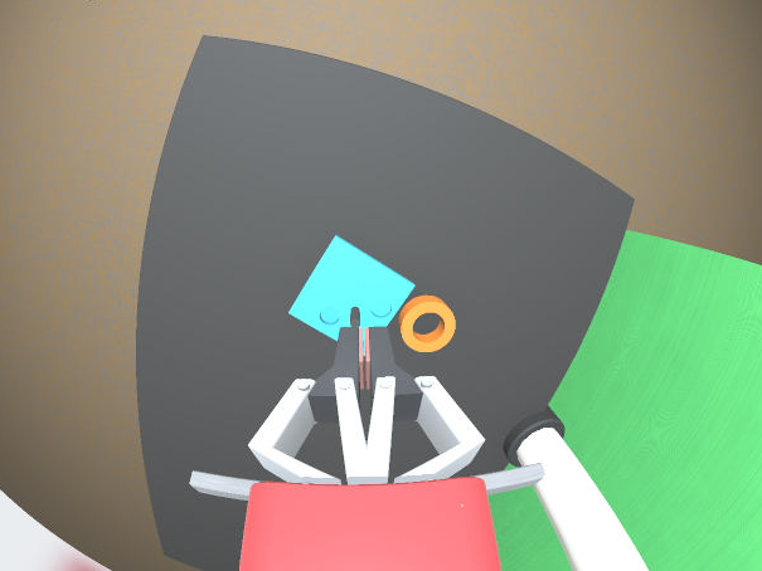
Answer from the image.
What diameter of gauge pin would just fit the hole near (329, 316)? 1.9 cm
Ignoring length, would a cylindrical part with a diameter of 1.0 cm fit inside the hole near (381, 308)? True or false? true
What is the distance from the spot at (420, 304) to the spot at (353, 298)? 6.3 cm
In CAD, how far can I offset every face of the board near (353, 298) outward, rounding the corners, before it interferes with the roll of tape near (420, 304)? 0.5 cm
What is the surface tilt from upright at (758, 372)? 0 degrees
